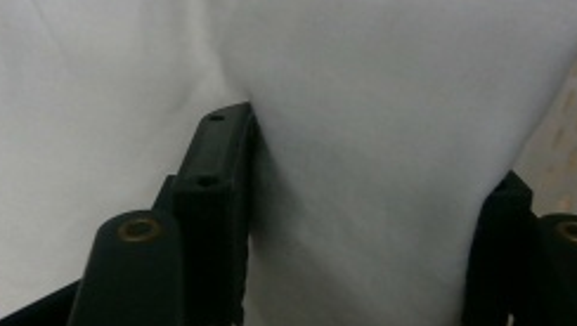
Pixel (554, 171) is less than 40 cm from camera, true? Yes.
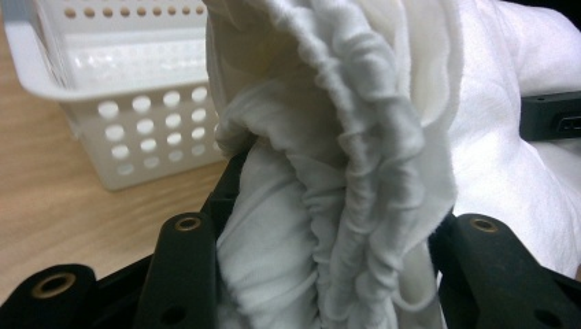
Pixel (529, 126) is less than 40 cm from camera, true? Yes.
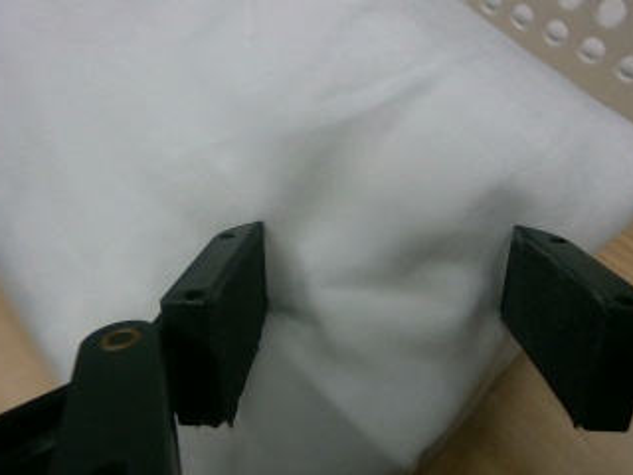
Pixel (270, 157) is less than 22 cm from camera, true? Yes.
